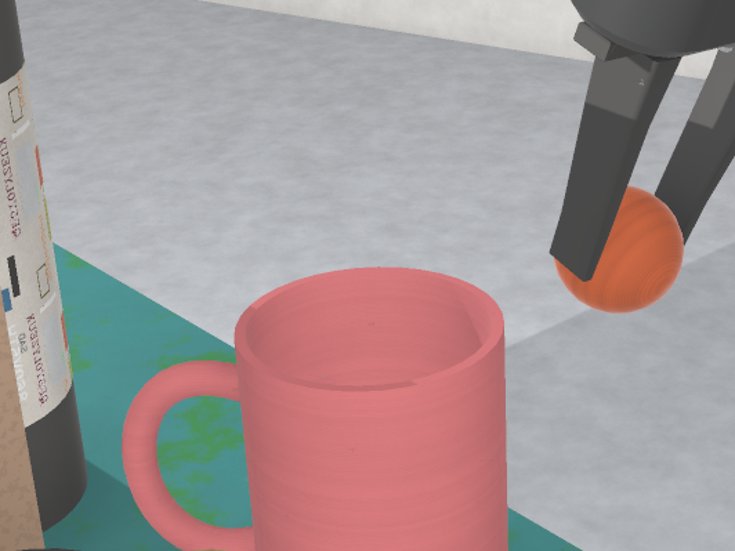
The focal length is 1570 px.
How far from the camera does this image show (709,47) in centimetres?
41.2

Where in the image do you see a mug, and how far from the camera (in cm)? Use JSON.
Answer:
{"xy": [355, 455], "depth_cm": 40.3}

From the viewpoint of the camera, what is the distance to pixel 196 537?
1.502ft

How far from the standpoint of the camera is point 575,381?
2222 millimetres

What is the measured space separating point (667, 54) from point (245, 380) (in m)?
0.140

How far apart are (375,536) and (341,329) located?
7.4 centimetres

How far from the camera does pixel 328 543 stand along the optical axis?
417 millimetres

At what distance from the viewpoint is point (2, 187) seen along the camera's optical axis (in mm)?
466

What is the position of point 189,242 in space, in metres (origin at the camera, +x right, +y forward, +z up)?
(-0.309, 2.732, 0.058)

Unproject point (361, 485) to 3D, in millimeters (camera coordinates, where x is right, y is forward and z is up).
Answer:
(-2, 407, -54)

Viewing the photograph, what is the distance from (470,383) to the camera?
406 millimetres

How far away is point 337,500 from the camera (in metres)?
0.410

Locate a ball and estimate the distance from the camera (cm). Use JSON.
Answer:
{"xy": [633, 257], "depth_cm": 47.8}

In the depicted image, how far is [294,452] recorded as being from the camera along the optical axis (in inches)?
16.12
